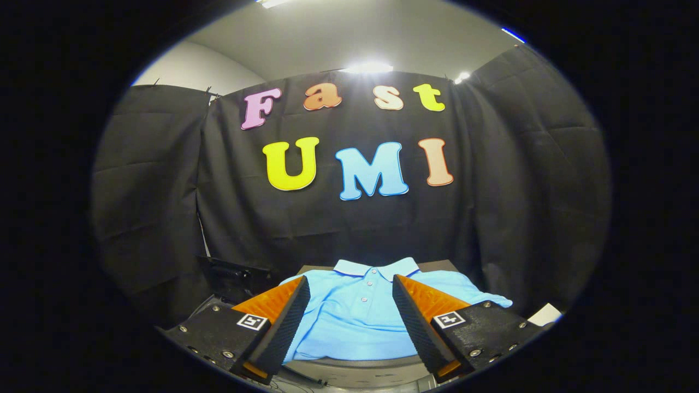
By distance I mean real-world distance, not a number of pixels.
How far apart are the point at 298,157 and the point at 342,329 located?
35.50 inches

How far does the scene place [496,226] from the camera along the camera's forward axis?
0.66 metres

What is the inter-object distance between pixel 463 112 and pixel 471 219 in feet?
2.44

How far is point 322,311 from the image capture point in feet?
0.76

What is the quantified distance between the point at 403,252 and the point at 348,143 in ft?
2.36

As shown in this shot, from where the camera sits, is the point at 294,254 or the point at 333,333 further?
the point at 294,254

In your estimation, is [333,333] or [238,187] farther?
[238,187]

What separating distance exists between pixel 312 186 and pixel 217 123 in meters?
0.86

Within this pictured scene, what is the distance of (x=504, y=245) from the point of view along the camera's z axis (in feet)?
1.99

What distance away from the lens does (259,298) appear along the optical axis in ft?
0.31

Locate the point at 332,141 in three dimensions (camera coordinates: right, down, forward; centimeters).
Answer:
(-11.7, -38.4, 89.4)

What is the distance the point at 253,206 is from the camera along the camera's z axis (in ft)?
2.83

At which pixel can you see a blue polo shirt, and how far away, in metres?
(355, 322), 0.207 metres

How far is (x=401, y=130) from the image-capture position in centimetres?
86.7

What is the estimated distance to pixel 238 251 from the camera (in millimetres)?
839

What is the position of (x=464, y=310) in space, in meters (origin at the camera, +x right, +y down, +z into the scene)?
(0.059, 0.066, 0.066)

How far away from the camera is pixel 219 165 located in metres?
0.80
